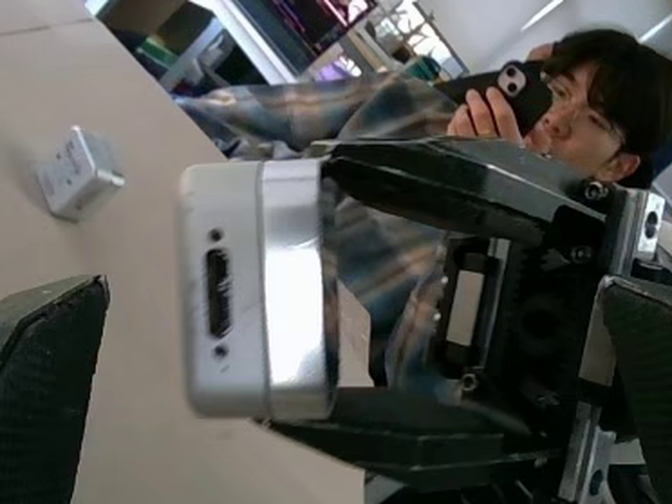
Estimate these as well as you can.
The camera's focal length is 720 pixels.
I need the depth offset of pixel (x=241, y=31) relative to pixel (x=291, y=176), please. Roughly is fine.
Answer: About 1267mm.
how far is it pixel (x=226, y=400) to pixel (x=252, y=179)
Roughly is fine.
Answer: About 34mm.
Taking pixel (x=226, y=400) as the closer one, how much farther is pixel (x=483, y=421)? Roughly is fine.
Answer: About 44mm.
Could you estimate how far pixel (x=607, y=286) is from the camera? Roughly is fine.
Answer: About 108mm.
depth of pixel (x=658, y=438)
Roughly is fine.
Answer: About 90mm.
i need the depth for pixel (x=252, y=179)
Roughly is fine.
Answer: About 111mm.
